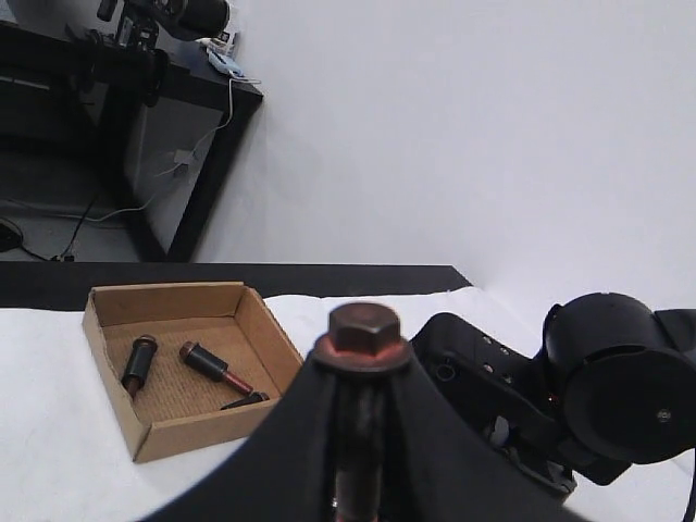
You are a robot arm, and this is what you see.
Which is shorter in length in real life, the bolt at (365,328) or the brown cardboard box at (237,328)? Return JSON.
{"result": "bolt"}
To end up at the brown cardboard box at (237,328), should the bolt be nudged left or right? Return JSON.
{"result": "left"}
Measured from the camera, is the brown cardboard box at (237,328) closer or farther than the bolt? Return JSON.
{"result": "farther"}
